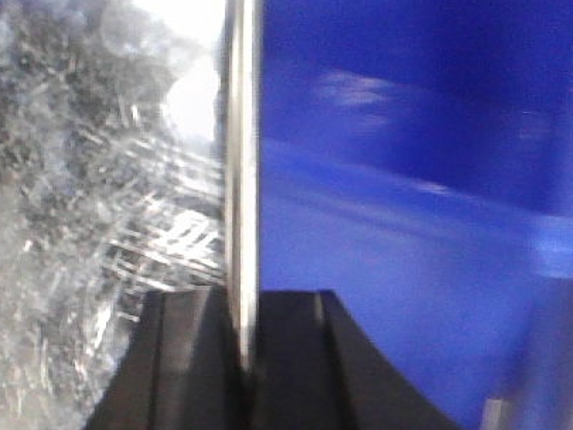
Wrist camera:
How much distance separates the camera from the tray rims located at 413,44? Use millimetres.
roughly 608 millimetres

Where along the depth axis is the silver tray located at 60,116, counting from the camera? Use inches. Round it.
roughly 6 inches

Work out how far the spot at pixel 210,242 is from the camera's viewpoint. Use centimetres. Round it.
roughly 14 centimetres

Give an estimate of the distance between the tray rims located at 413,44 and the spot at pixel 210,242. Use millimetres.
roughly 505 millimetres

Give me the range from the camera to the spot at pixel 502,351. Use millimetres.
roughly 342 millimetres

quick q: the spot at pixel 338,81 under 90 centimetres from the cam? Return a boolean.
true

